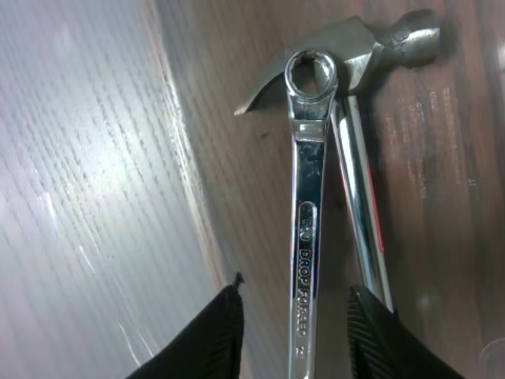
How deep is the chrome wrench at (309, 105) relative to the fingertips, in the gripper's pointing direction, in cm? Digits only.
3.5
The hammer at (367, 51): nearer than 20 centimeters to the end effector's fingertips? True or false?
true
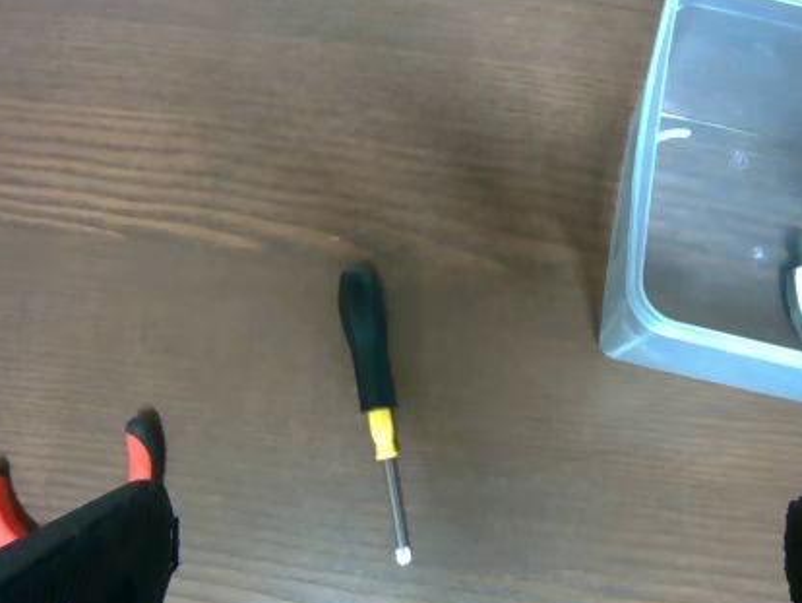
How deep is the screwdriver at (365, 318) relative to the fingertips, in the gripper's pointing direction, in cm? Digits only.
21.6
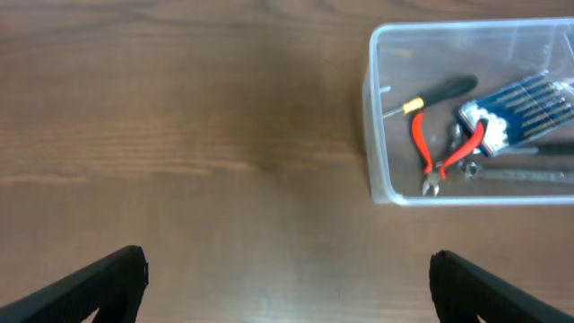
How deep is the screwdriver at (459, 85) relative to the fingertips, in the gripper's pointing direction, in cm? Digits only.
30.1
